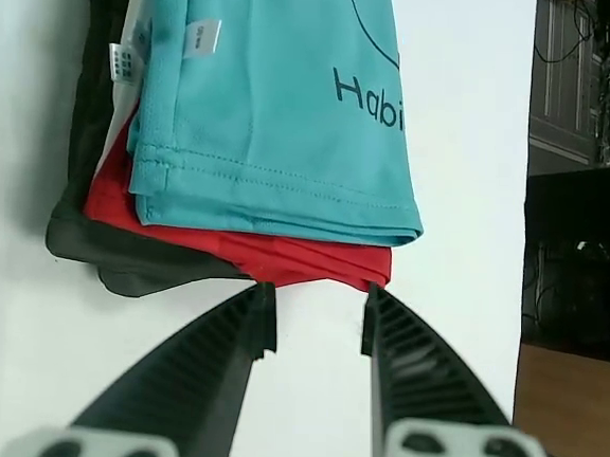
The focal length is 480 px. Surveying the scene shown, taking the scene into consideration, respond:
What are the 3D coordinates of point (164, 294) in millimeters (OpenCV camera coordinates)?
(-70, 33, 239)

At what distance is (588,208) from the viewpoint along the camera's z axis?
1.211 meters

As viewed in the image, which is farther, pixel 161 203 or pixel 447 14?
pixel 447 14

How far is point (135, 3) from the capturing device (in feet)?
0.638

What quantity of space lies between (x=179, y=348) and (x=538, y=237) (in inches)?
54.24

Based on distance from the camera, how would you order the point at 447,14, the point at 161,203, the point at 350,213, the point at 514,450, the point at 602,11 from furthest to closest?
the point at 602,11
the point at 447,14
the point at 350,213
the point at 161,203
the point at 514,450

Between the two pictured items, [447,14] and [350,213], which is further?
[447,14]

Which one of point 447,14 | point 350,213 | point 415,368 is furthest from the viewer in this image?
point 447,14

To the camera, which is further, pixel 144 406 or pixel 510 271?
pixel 510 271

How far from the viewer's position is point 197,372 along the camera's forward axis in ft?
0.318

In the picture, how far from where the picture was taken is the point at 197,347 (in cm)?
10.5

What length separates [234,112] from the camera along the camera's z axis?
18.8 cm

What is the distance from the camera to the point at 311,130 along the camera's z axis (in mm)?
214

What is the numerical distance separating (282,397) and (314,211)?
0.409 feet

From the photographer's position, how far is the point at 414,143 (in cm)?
33.9

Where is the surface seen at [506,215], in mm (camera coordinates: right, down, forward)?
(166, -11, 396)

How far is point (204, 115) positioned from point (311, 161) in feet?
0.176

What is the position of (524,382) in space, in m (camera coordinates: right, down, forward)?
(0.708, 0.497, 1.547)

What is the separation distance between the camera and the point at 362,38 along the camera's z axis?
0.243 m

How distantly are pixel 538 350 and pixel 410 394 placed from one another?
5.366ft

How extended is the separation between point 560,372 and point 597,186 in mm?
612

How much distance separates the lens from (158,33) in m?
0.178

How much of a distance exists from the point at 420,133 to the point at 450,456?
0.966 feet
